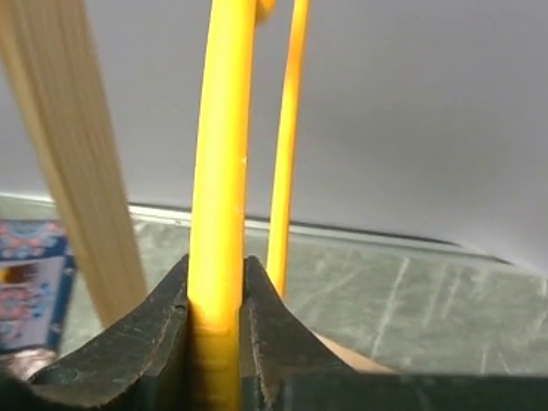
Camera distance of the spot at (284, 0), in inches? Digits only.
19.4
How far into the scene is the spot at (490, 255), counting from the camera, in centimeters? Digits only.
73.2
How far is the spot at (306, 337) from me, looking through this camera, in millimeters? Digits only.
93
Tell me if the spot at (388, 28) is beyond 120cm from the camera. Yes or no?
No
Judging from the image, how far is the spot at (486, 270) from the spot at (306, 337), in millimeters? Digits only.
676
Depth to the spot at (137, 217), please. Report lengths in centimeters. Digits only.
74.5
